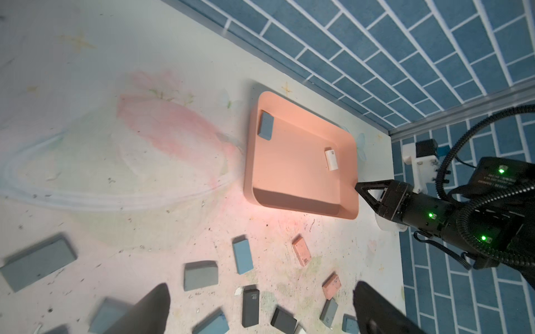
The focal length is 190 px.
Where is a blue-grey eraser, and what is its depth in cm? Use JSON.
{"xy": [266, 126], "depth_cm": 35.1}
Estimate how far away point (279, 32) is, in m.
0.367
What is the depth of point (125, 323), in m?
0.067
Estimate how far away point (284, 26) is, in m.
0.356
